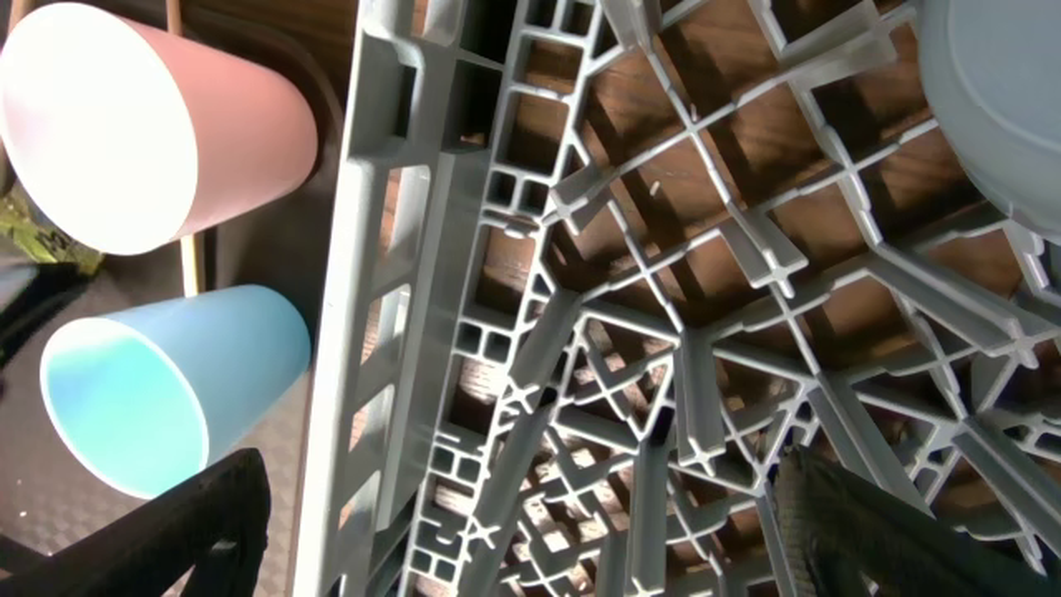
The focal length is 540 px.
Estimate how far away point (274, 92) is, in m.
0.21
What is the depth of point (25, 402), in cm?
34.7
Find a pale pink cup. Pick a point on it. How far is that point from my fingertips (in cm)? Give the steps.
Where the fingertips would meet: pixel (524, 493), depth: about 9.5 cm
Pale pink cup: pixel (159, 131), depth: about 16.7 cm
Forward = object depth - fingertip depth = 16.7 - 9.5 = 7.2 cm
Right of the fingertips: about -11.5 cm
Down from the fingertips: about -8.6 cm
Distance = sqrt(forward^2 + right^2 + down^2) = sqrt(7.2^2 + (-11.5)^2 + (-8.6)^2) = 16.1 cm
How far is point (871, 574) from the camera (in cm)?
6.7
